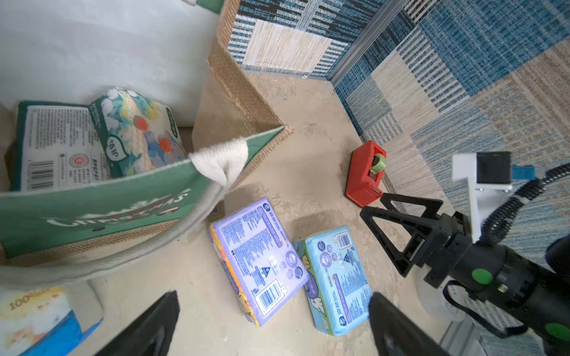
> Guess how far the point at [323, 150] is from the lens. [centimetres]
49.5 centimetres
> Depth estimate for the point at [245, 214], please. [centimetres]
28.5 centimetres
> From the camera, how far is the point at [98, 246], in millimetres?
243 millimetres
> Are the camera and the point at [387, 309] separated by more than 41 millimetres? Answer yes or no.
yes
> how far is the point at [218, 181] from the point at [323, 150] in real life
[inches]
15.6 inches
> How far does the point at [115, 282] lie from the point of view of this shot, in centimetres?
24.2 centimetres
